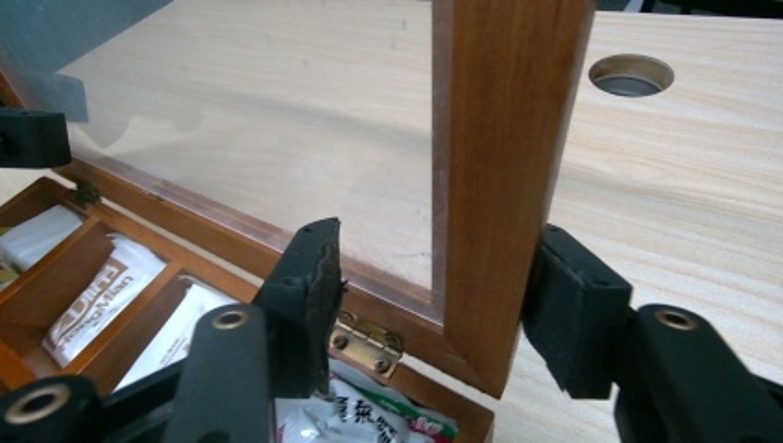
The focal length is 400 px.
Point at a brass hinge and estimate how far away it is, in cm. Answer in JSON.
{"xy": [362, 340], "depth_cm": 12.4}
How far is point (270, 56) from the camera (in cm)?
7.9
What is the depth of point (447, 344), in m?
0.094
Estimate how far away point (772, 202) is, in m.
0.188
